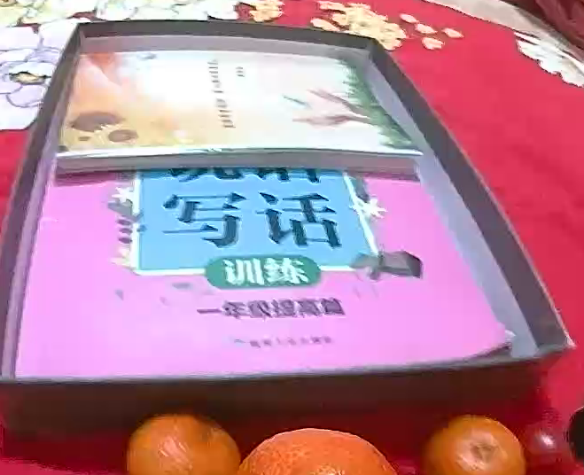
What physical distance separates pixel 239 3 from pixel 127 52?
0.477 feet

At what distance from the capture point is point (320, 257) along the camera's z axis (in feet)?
0.849

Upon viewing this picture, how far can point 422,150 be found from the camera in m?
0.336

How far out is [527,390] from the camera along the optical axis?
218mm

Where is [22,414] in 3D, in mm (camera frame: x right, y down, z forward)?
(-93, 55, 163)

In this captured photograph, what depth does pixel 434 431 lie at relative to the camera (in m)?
0.198

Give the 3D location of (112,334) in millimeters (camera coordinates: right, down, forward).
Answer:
(-71, 36, 207)

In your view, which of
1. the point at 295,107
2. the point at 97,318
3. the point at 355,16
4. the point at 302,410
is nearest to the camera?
the point at 302,410

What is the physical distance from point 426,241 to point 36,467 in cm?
21.5

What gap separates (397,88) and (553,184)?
0.417 feet

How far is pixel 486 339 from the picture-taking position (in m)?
0.240

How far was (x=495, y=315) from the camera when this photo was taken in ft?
0.822

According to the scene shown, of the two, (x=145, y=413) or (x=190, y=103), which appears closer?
(x=145, y=413)

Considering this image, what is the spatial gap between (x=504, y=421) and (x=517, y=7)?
731 millimetres

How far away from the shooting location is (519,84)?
452 mm

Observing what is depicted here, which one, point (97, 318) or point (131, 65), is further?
point (131, 65)

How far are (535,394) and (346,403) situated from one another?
9.6cm

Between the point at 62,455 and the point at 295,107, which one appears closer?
the point at 62,455

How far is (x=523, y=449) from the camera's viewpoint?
0.624ft

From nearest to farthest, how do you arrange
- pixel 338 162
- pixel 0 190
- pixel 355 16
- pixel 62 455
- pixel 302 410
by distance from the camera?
pixel 62 455, pixel 302 410, pixel 0 190, pixel 338 162, pixel 355 16

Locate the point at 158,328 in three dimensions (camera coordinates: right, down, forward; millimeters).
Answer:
(-54, 35, 213)

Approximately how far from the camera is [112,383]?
0.519 feet

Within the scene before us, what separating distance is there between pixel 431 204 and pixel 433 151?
0.038 metres
